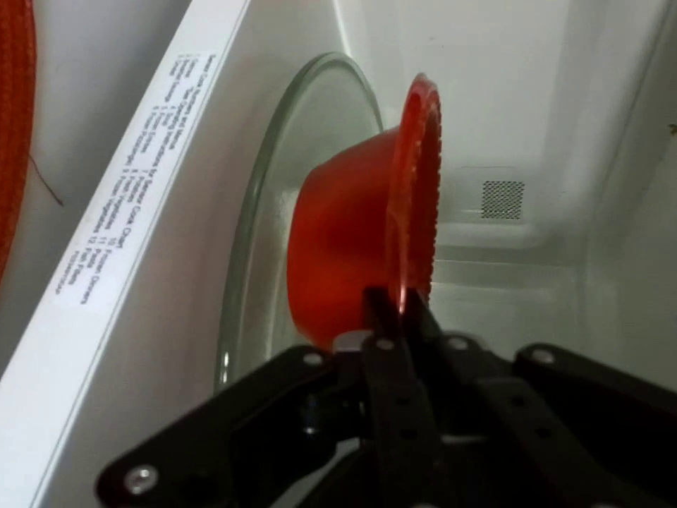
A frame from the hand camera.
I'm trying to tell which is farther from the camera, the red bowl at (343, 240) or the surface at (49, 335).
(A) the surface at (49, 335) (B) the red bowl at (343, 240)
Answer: (B)
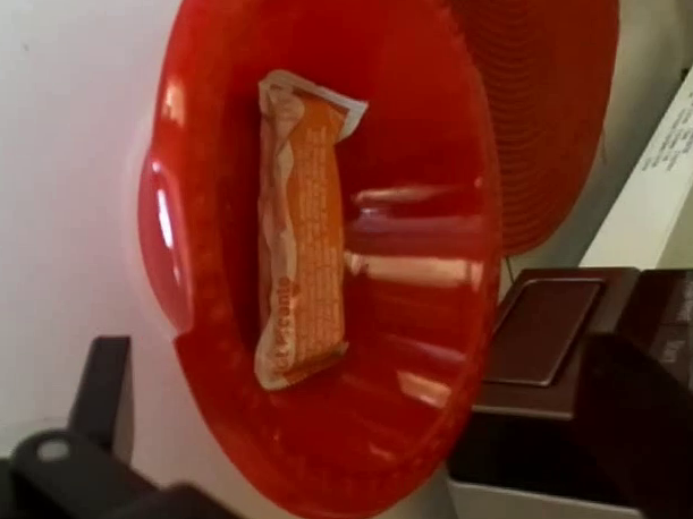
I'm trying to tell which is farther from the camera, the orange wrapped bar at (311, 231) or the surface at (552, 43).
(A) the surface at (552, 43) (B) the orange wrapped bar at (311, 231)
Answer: (A)
